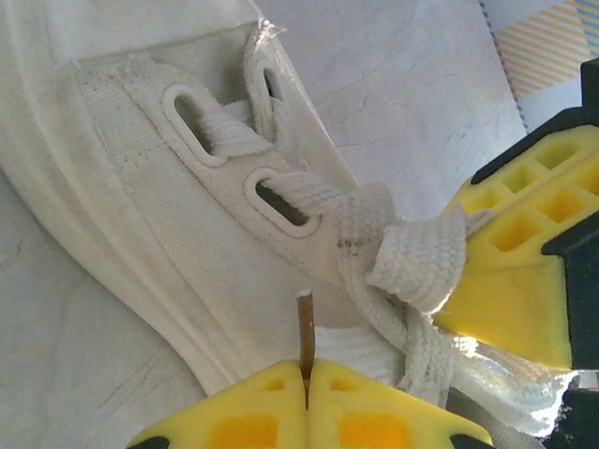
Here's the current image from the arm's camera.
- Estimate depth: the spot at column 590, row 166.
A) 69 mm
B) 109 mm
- B
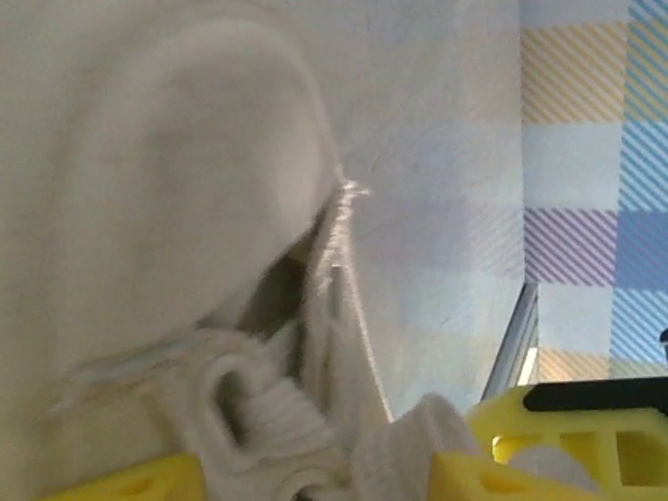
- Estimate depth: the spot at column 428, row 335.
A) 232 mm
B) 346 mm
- B
